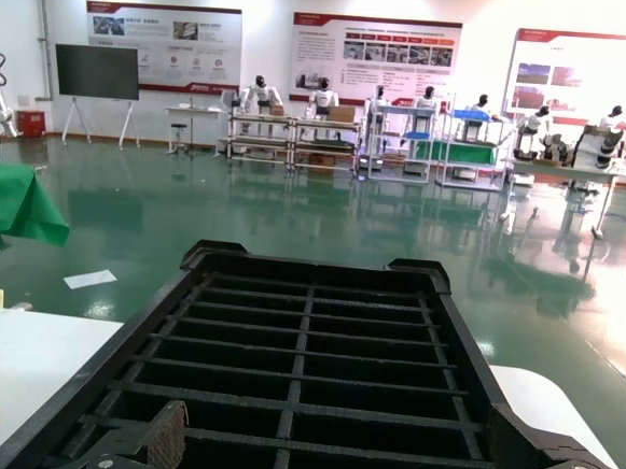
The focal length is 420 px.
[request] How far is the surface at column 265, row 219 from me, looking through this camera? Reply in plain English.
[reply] Seen from the camera, the surface at column 265, row 219 lies at a depth of 386cm.
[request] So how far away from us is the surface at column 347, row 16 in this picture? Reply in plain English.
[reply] In camera coordinates, the surface at column 347, row 16 has a depth of 588cm.
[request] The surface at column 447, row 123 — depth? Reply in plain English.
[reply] Relative to the camera, the surface at column 447, row 123 sits at a depth of 567cm.
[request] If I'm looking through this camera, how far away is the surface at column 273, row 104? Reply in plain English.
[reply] The surface at column 273, row 104 appears at a camera distance of 584cm.
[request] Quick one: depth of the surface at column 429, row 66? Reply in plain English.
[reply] In this image, the depth of the surface at column 429, row 66 is roughly 591cm.
